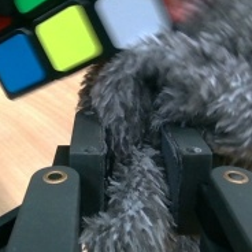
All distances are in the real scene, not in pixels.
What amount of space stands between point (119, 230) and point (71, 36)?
52 mm

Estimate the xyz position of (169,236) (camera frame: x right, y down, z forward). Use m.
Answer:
(0.011, 0.027, 0.076)

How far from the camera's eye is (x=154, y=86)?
8.8cm

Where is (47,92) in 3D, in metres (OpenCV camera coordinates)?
(-0.095, -0.041, 0.353)

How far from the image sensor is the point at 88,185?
0.074m

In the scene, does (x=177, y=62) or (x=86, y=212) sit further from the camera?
(x=177, y=62)

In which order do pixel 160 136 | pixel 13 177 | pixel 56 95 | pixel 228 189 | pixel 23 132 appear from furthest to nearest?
1. pixel 56 95
2. pixel 23 132
3. pixel 13 177
4. pixel 160 136
5. pixel 228 189

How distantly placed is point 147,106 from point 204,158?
2.3 centimetres

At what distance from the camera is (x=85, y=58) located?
8.4 cm

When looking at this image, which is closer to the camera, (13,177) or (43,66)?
(43,66)

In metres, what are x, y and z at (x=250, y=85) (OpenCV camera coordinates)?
(0.044, -0.015, 0.109)

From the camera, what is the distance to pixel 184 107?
9.3 cm

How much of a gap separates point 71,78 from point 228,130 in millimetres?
296

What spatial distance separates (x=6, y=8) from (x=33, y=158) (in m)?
0.206

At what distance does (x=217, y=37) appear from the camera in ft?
0.350

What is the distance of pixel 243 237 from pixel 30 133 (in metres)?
0.267

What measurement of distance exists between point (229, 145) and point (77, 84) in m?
0.288

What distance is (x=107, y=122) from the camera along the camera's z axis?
0.087 m

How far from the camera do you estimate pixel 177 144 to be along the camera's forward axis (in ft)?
0.258

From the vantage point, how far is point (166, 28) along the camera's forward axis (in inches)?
3.14

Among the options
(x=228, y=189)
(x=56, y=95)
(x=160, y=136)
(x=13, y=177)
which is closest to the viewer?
(x=228, y=189)

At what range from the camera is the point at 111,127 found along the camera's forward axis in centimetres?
8.7

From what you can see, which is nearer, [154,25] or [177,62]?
[154,25]
